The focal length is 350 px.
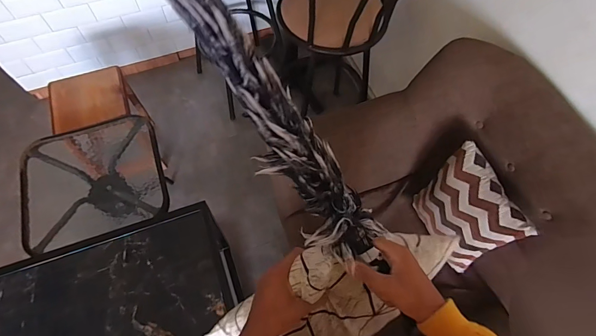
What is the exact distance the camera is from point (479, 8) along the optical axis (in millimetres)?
1103

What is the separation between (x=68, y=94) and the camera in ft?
4.40

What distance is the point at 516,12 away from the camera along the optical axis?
99.7 centimetres

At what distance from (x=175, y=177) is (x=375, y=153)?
3.205ft

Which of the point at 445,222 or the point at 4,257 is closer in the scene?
the point at 445,222

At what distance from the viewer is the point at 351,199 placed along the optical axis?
1.436ft

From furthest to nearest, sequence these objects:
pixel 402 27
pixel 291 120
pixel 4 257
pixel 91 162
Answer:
1. pixel 4 257
2. pixel 402 27
3. pixel 91 162
4. pixel 291 120

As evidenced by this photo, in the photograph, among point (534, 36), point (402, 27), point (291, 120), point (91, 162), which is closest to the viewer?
point (291, 120)

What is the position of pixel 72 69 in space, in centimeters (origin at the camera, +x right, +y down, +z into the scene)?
(-112.8, -49.5, 174.9)

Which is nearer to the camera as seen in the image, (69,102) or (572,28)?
(572,28)

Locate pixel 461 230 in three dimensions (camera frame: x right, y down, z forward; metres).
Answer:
(0.457, 0.174, 0.976)

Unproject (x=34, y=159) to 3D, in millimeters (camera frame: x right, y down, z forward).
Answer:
(-899, -29, 1192)

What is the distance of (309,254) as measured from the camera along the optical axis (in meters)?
0.47

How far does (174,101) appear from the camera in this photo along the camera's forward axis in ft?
6.40

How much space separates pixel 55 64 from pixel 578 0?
2.06 m

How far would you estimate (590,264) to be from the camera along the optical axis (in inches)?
32.05

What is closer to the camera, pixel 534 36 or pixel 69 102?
pixel 534 36

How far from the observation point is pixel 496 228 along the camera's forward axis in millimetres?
890

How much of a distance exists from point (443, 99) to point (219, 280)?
83.7 centimetres

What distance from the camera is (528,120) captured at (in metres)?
0.86

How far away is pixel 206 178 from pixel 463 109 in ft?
3.85

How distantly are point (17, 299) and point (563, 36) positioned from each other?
1618 mm

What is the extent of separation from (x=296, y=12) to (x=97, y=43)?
1081 millimetres
